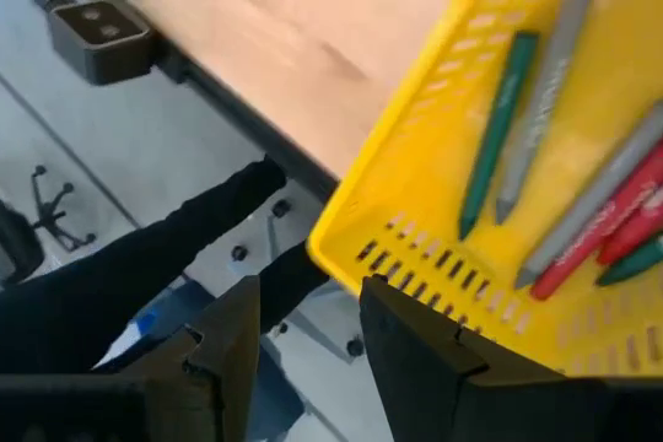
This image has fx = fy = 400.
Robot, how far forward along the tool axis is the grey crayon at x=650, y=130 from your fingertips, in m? 0.03 m
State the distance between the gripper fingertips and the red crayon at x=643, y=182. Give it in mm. 117 mm
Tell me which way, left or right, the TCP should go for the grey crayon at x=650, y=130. right
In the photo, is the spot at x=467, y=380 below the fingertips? yes
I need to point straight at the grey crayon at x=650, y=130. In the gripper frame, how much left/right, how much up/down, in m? 0.11 m to the right, then 0.04 m up
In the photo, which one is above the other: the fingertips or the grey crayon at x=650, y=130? the grey crayon at x=650, y=130
